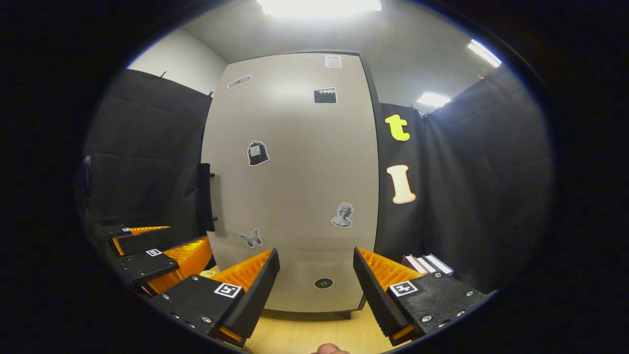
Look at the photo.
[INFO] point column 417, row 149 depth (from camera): 1007mm
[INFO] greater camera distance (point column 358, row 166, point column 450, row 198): Point column 450, row 198
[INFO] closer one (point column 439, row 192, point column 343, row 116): Point column 343, row 116
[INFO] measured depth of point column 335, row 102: 229mm
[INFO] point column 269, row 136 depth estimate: 223mm
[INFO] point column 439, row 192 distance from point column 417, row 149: 411mm
